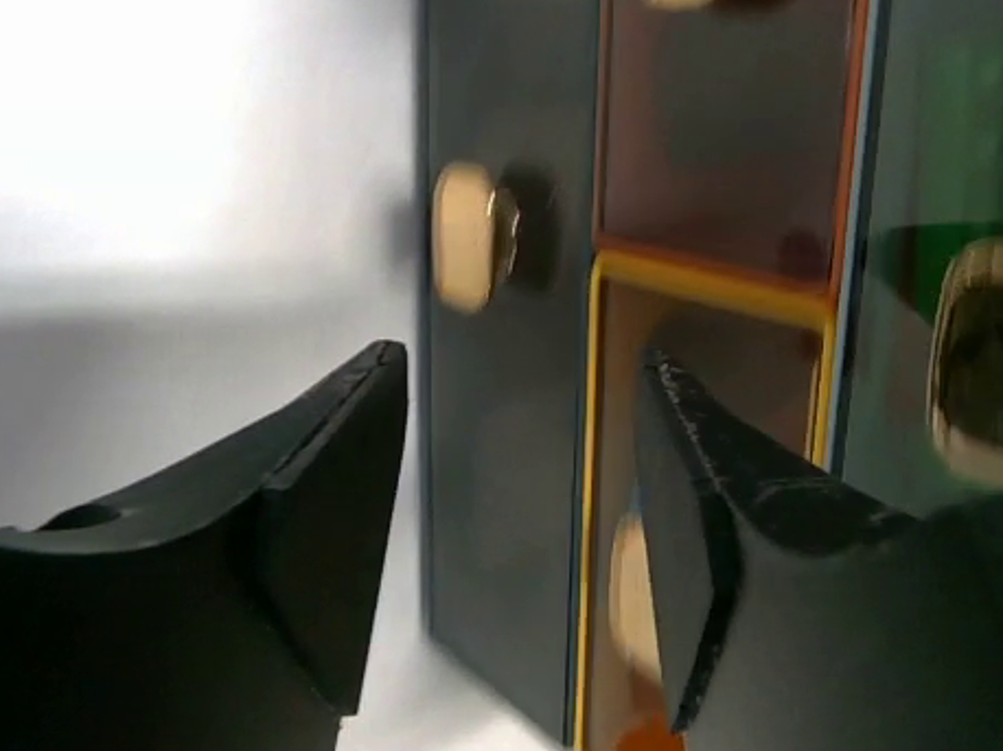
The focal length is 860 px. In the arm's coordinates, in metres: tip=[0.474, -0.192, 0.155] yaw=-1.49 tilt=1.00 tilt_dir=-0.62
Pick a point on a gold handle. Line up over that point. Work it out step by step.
Gold handle: pixel (474, 213)
Going straight down, the gripper lands at: (197, 264)
Gap right in the image ≈ 0.058 m
Gap up in the image ≈ 0.014 m
Image right, in the arm's axes = (cos(yaw), sin(yaw)) = (cos(-1.49), sin(-1.49)) = (0.081, -0.997)
Image up, in the arm's axes = (-sin(yaw), cos(yaw)) = (0.997, 0.081)
Move = gap right × image right + gap up × image up = 0.058 × (0.081, -0.997) + 0.014 × (0.997, 0.081) = (0.019, -0.057) m
Target = tip + move = (0.474, -0.192) + (0.019, -0.057) = (0.493, -0.249) m
Length of the move = √(0.019² + (-0.057)²) = 0.060 m
Already lined up (within 0.02 m)? 0.060 ≥ 0.02, so no
